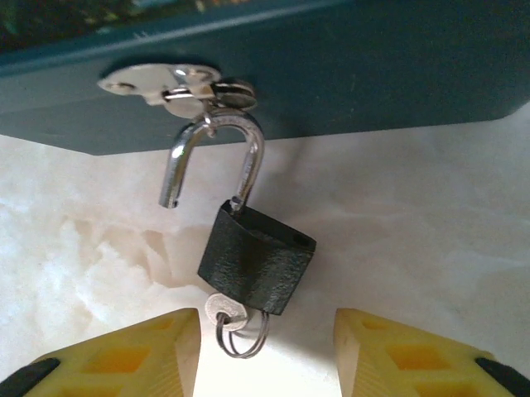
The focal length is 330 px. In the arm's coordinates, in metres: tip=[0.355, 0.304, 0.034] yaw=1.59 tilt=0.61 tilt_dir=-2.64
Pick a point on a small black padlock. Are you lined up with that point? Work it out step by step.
Small black padlock: pixel (256, 258)
Going straight down, the gripper lands at: (276, 316)
Error right in the image ≈ -0.004 m
Error up in the image ≈ 0.019 m
Image right, in the arm's axes = (cos(yaw), sin(yaw)) = (cos(1.59), sin(1.59)) = (-0.019, 1.000)
Image up, in the arm's axes = (-sin(yaw), cos(yaw)) = (-1.000, -0.019)
Move = error right × image right + error up × image up = -0.004 × (-0.019, 1.000) + 0.019 × (-1.000, -0.019) = (-0.019, -0.004) m
Target = tip + move = (0.355, 0.304) + (-0.019, -0.004) = (0.336, 0.300) m
Length of the move = √((-0.019)² + (-0.004)²) = 0.019 m
Lined up (within 0.02 m)? 0.019 < 0.02, so yes
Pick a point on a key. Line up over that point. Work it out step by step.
Key: pixel (224, 309)
Going straight down, the gripper lands at: (276, 316)
Error right in the image ≈ -0.024 m
Error up in the image ≈ -0.003 m
Image right, in the arm's axes = (cos(yaw), sin(yaw)) = (cos(1.59), sin(1.59)) = (-0.019, 1.000)
Image up, in the arm's axes = (-sin(yaw), cos(yaw)) = (-1.000, -0.019)
Move = error right × image right + error up × image up = -0.024 × (-0.019, 1.000) + (-0.003) × (-1.000, -0.019) = (0.003, -0.024) m
Target = tip + move = (0.355, 0.304) + (0.003, -0.024) = (0.358, 0.280) m
Length of the move = √(0.003² + (-0.024)²) = 0.024 m
Already lined up (within 0.02 m)? 0.024 ≥ 0.02, so no
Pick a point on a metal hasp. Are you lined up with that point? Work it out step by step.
Metal hasp: pixel (178, 85)
Going straight down, the gripper lands at: (276, 316)
Error right in the image ≈ -0.006 m
Error up in the image ≈ 0.055 m
Image right, in the arm's axes = (cos(yaw), sin(yaw)) = (cos(1.59), sin(1.59)) = (-0.019, 1.000)
Image up, in the arm's axes = (-sin(yaw), cos(yaw)) = (-1.000, -0.019)
Move = error right × image right + error up × image up = -0.006 × (-0.019, 1.000) + 0.055 × (-1.000, -0.019) = (-0.055, -0.007) m
Target = tip + move = (0.355, 0.304) + (-0.055, -0.007) = (0.300, 0.297) m
Length of the move = √((-0.055)² + (-0.007)²) = 0.055 m
Lined up (within 0.02 m)? 0.055 ≥ 0.02, so no
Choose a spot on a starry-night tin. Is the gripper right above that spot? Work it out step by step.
Starry-night tin: pixel (348, 66)
Going straight down, the gripper lands at: (276, 316)
Error right in the image ≈ 0.025 m
Error up in the image ≈ 0.059 m
Image right, in the arm's axes = (cos(yaw), sin(yaw)) = (cos(1.59), sin(1.59)) = (-0.019, 1.000)
Image up, in the arm's axes = (-sin(yaw), cos(yaw)) = (-1.000, -0.019)
Move = error right × image right + error up × image up = 0.025 × (-0.019, 1.000) + 0.059 × (-1.000, -0.019) = (-0.059, 0.024) m
Target = tip + move = (0.355, 0.304) + (-0.059, 0.024) = (0.296, 0.328) m
Length of the move = √((-0.059)² + 0.024²) = 0.064 m
Lined up (within 0.02 m)? 0.064 ≥ 0.02, so no
